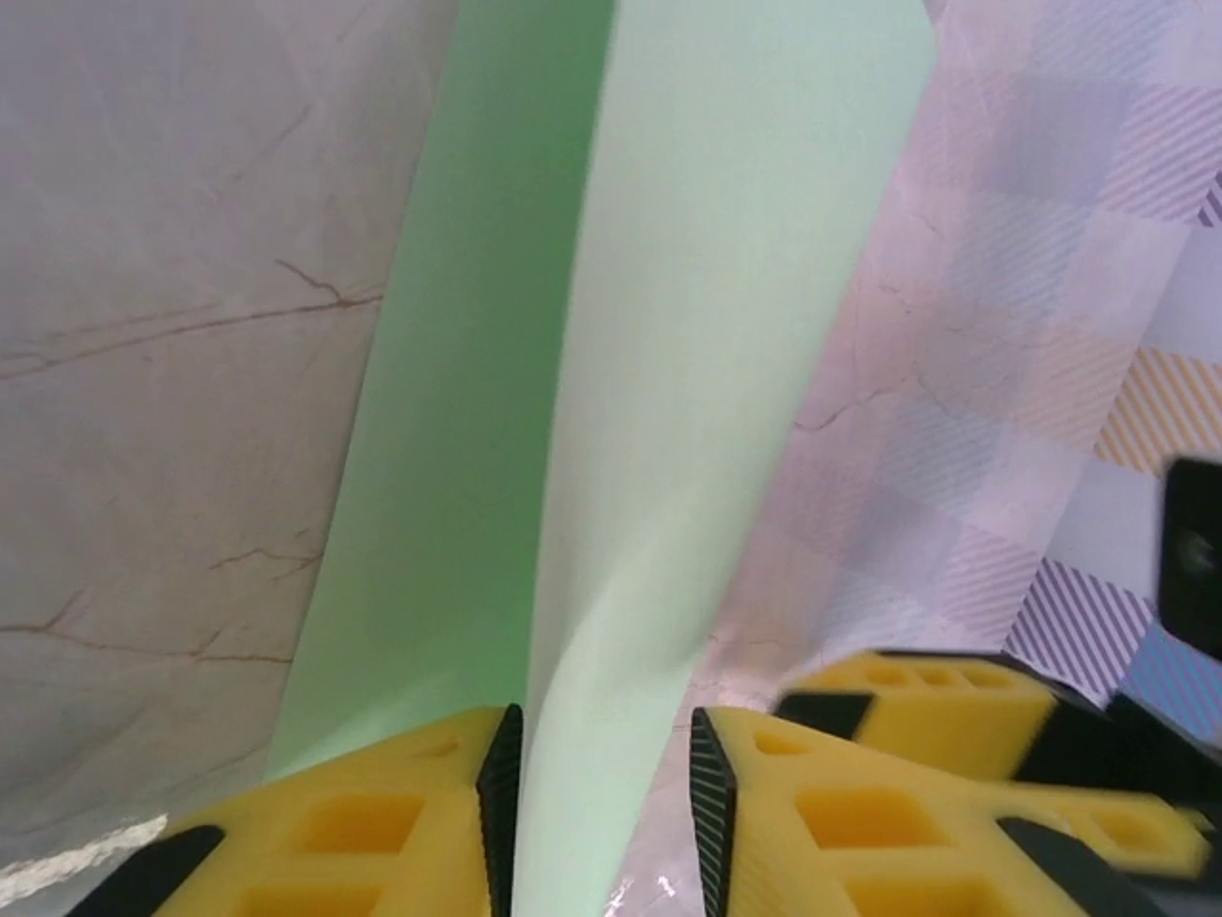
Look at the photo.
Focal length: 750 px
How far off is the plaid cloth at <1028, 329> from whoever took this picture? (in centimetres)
27.2 cm.
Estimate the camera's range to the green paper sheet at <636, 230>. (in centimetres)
10.3 cm.
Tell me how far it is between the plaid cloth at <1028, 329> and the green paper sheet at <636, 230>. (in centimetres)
22.7 cm.
